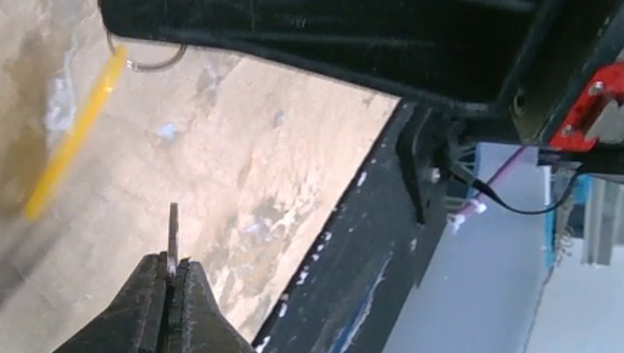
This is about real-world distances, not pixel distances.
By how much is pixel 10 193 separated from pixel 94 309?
4.8 cm

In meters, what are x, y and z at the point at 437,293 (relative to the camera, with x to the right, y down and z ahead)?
(0.089, 0.085, 0.468)

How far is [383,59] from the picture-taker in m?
0.124

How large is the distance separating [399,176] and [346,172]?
0.064m

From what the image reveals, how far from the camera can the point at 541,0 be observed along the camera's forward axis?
4.11 inches

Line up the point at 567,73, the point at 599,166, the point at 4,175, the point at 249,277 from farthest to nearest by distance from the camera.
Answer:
1. the point at 599,166
2. the point at 249,277
3. the point at 4,175
4. the point at 567,73

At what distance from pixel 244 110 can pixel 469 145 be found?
0.254 m

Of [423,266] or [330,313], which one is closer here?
[330,313]

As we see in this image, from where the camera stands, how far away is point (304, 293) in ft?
0.945

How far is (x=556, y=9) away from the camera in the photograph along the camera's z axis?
10.5cm

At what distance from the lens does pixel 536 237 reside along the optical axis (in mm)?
835

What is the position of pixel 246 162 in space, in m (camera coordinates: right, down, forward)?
(-0.026, -0.005, 0.235)

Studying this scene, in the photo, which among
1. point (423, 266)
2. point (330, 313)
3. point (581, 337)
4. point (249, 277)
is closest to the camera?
point (249, 277)

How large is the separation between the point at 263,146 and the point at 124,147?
0.257 ft

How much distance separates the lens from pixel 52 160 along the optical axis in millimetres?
151

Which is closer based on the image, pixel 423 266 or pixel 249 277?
pixel 249 277

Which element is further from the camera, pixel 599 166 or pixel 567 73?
pixel 599 166

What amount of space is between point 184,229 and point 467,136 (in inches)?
10.73

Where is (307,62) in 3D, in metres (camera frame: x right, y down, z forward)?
(-0.001, -0.023, 0.124)

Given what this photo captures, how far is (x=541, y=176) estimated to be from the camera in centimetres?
79.8

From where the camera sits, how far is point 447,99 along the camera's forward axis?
0.401 feet

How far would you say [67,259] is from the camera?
161 mm

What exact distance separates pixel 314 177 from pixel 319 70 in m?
0.165
